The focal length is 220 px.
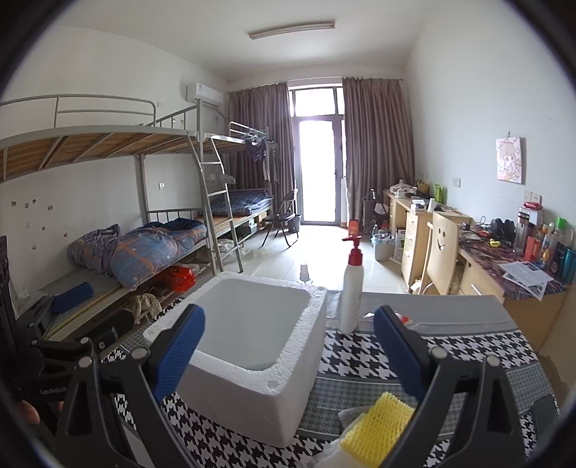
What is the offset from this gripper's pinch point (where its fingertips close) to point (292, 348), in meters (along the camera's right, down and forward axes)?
(0.002, 0.058, 0.060)

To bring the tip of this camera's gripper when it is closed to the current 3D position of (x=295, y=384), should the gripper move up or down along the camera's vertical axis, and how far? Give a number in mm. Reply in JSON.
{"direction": "down", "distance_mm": 92}

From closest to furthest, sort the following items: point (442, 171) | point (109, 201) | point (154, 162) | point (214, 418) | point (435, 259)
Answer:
point (214, 418) < point (435, 259) < point (109, 201) < point (442, 171) < point (154, 162)

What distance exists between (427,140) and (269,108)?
106.44 inches

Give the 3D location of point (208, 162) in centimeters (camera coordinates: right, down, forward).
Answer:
(-75.8, -78.2, 189.5)

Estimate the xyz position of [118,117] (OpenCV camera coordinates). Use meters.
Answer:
(-1.956, -1.471, 1.646)

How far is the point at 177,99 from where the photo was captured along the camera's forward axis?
243.7 cm

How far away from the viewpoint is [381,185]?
3391 mm

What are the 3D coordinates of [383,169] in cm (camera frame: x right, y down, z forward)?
(159.5, -126.7, 330.4)

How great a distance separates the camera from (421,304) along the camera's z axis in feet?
1.562

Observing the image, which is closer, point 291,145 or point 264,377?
point 264,377

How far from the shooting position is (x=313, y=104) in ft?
11.126

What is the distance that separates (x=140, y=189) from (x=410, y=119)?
13.675 ft

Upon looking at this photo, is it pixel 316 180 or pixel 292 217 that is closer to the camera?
pixel 292 217

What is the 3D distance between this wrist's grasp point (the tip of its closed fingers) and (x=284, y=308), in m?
0.180

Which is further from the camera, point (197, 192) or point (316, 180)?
point (316, 180)

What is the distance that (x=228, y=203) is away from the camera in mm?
2174

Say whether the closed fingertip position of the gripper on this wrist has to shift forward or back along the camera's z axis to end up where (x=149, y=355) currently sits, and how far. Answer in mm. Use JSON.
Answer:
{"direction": "back", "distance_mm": 62}

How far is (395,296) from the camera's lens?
52.6 centimetres

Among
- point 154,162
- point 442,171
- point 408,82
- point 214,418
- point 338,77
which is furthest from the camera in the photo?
point 338,77

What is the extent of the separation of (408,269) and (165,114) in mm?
3524

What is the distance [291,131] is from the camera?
349.1 centimetres

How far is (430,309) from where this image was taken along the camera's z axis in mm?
447

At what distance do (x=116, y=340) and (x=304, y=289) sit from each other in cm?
22.8

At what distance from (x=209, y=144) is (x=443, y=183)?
8.727 feet

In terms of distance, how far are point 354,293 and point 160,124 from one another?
2.749m

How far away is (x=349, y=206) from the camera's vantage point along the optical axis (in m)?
3.628
